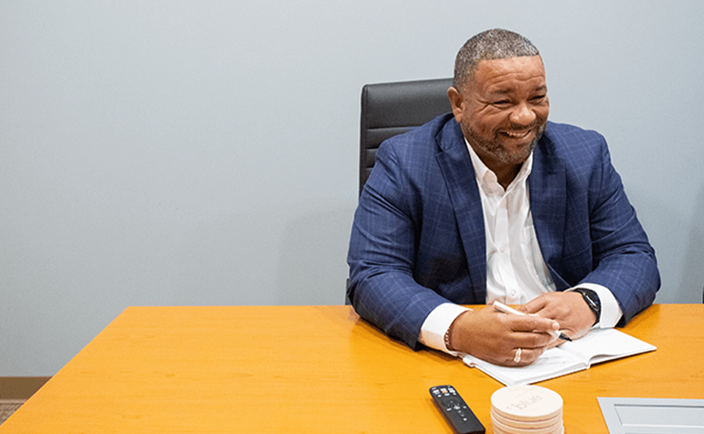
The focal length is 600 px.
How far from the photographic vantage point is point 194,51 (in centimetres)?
225

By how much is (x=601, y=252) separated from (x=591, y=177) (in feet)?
0.61

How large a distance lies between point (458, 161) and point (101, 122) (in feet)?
4.98

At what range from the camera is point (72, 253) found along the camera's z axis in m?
2.44

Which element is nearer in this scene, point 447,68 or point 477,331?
point 477,331

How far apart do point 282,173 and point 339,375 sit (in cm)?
139

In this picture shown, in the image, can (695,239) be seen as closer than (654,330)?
No

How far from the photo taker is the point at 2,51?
229cm

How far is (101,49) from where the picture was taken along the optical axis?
2.27m

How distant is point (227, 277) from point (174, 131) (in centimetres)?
62

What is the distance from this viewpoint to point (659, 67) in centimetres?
217

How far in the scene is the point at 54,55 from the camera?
228 cm

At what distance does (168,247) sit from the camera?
95.1 inches

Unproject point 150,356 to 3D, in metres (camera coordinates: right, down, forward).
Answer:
(-0.38, 0.26, 1.14)

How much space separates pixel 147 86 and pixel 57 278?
882mm

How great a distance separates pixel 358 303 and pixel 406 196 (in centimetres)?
31

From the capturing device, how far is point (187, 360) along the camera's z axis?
1.12 metres

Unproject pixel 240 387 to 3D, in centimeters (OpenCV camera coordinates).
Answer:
(-19, 28, 100)

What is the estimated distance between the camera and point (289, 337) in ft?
3.97

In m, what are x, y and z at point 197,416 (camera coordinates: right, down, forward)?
(-0.24, 0.30, 0.91)

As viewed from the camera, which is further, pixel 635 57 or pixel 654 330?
pixel 635 57
